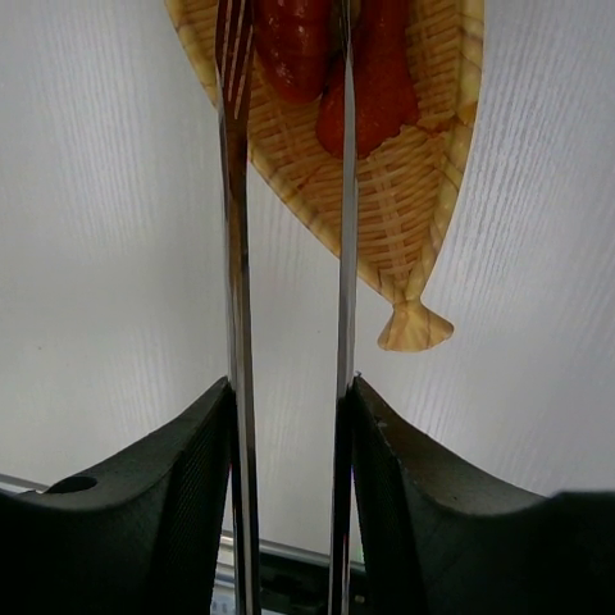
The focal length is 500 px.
right shift needed to reach the orange leaf-shaped dish at (406, 191)? Answer yes or no.
Answer: yes
Where does the red slices at (381, 90) sit laterally compared with the fingertips? Roughly is fine. Tell me briefly.
Answer: Looks like 33 mm to the right.
distance camera the orange leaf-shaped dish at (406, 191)
Roughly is fine. Tell me briefly.
Answer: It's about 207 mm away.
How far does the arm still need to advance before the fingertips are even with the red slices at (381, 90)? Roughly is fine. Tell me briefly.
Answer: Around 98 mm forward.
